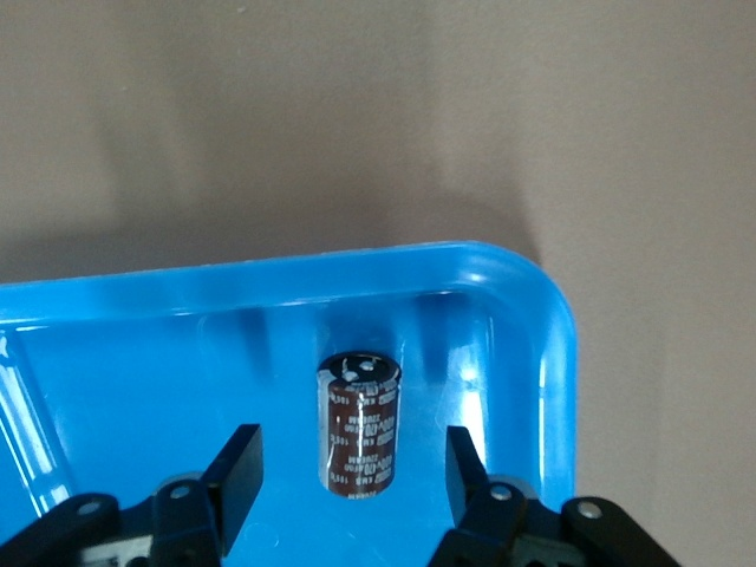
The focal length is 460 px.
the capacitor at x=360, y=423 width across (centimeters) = 2.7
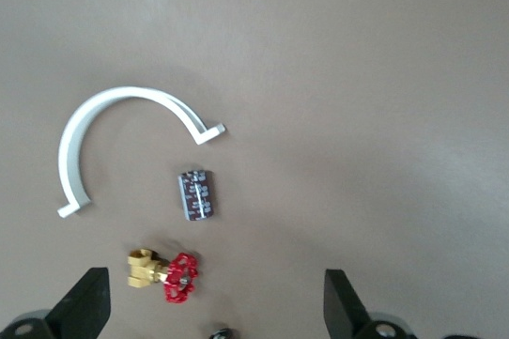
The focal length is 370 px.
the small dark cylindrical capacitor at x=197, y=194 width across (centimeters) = 2.9
